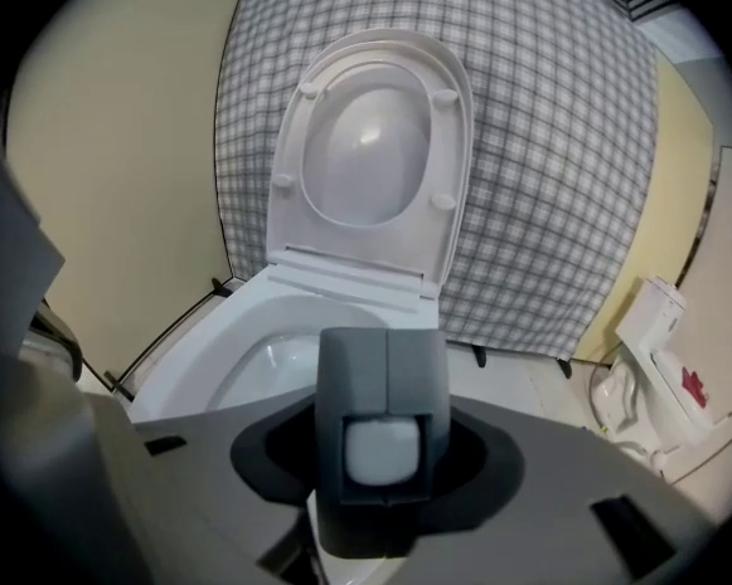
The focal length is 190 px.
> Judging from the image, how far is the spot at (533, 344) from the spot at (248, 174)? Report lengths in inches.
58.4
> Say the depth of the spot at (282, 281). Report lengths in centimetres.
36.1
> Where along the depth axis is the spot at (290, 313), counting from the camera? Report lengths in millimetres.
360
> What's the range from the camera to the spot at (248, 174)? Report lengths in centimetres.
66.7
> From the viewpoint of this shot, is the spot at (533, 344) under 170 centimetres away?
Yes
